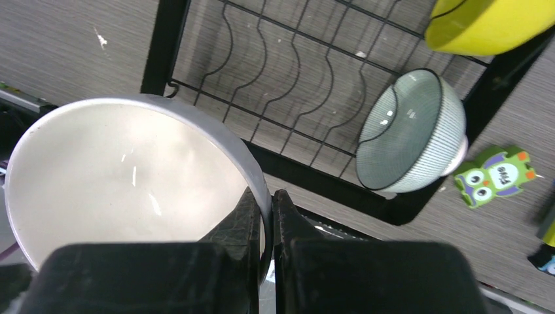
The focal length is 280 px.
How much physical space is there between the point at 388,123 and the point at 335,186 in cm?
8.3

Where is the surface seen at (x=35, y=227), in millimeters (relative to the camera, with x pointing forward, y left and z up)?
(131, 112, -31)

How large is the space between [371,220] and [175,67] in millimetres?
298

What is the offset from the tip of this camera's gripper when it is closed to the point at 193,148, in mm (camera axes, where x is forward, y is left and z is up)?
(9, 42, 25)

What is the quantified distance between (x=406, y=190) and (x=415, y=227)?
0.157 meters

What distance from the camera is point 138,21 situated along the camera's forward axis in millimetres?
298

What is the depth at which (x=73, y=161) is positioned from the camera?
140 mm

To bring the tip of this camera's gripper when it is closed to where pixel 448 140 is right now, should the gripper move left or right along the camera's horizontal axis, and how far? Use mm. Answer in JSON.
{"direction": "right", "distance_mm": 127}

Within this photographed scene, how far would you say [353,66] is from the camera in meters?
0.289

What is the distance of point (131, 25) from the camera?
300mm

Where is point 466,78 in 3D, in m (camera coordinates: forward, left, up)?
(0.281, -0.193, 0.082)

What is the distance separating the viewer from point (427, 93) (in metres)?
0.240

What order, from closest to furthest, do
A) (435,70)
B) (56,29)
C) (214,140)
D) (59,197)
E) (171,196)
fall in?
(214,140) < (59,197) < (171,196) < (435,70) < (56,29)

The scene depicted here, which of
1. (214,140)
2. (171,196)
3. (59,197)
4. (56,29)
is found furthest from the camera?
(56,29)

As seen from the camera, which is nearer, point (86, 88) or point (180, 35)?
point (180, 35)

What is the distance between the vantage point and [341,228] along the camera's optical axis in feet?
1.219

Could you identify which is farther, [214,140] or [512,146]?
[512,146]

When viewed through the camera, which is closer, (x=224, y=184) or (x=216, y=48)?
(x=224, y=184)

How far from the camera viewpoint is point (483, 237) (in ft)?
1.146

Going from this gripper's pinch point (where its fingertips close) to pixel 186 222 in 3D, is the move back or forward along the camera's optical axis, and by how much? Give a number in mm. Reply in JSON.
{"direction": "forward", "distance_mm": 22}

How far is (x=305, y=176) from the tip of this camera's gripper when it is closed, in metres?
0.149

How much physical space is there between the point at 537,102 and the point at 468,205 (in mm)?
124

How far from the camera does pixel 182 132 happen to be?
152mm

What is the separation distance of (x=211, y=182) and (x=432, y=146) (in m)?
0.153

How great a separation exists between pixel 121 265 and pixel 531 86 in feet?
1.233

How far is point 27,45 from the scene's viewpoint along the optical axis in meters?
0.323

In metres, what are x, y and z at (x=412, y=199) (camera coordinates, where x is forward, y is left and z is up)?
(0.283, -0.139, -0.039)
